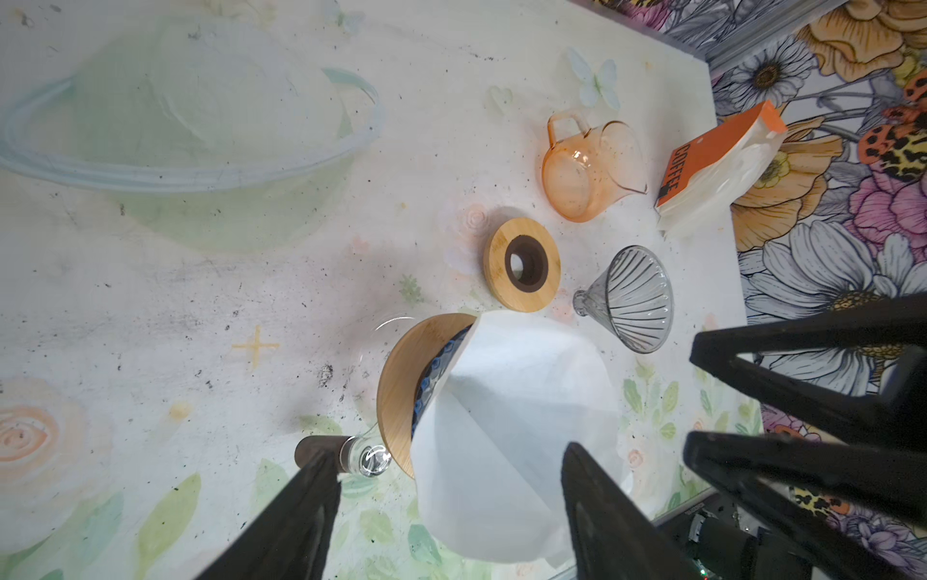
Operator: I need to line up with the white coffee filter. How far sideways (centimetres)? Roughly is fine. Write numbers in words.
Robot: four centimetres to the right
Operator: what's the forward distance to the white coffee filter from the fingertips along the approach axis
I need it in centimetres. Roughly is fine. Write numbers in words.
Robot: eight centimetres
